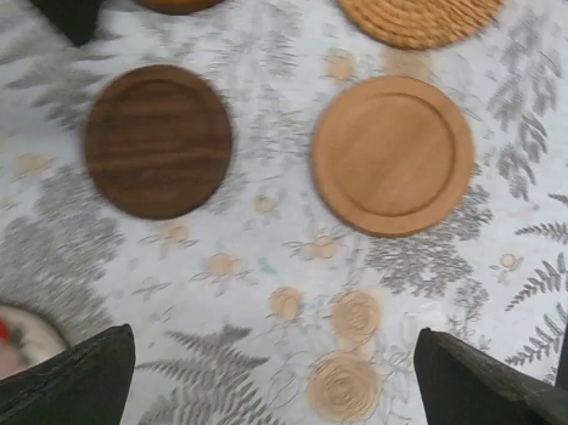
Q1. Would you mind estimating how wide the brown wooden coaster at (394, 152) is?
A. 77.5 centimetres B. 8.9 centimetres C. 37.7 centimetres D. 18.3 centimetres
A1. B.

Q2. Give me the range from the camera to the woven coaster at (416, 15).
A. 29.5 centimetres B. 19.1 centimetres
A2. A.

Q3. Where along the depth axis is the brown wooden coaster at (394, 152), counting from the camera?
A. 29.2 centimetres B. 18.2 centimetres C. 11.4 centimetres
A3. A.

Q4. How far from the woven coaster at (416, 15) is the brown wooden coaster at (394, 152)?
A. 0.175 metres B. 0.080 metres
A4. B.

